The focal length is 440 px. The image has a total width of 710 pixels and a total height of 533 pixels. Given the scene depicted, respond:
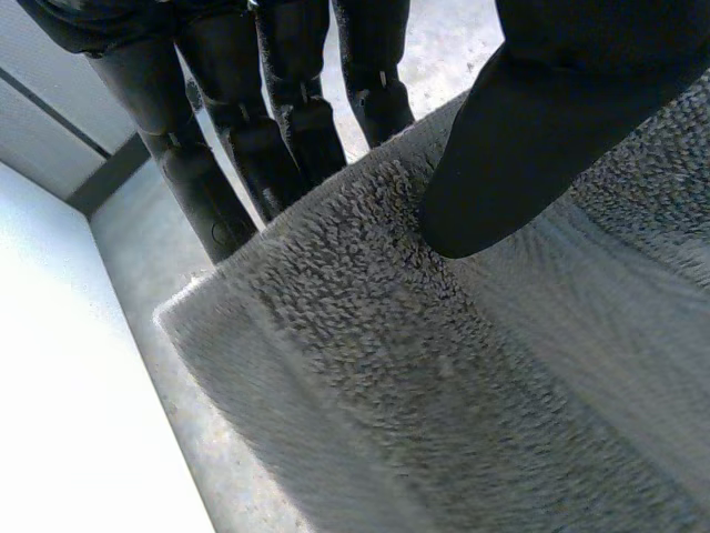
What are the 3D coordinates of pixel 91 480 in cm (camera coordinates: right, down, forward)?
(-69.4, 55.1, 113.1)

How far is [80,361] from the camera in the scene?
1.428 m

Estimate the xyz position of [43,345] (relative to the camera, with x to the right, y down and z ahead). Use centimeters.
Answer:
(-96.3, 23.3, 133.1)

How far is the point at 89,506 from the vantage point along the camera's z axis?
1073 mm

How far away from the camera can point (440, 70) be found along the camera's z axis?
4.478ft

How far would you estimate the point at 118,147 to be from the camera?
2092 millimetres

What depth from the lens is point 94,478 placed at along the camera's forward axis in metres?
1.150

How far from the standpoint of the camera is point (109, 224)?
2.156 metres

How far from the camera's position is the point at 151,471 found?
1.352 meters

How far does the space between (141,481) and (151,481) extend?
0.030 metres

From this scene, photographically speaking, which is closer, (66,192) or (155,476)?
(155,476)

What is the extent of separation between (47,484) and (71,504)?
77 millimetres

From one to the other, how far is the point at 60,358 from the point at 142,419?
1.107ft

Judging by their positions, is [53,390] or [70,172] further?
[70,172]

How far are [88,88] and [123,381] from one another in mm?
1257

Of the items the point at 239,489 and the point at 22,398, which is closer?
the point at 22,398

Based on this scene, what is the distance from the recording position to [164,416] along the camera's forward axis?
5.312 feet
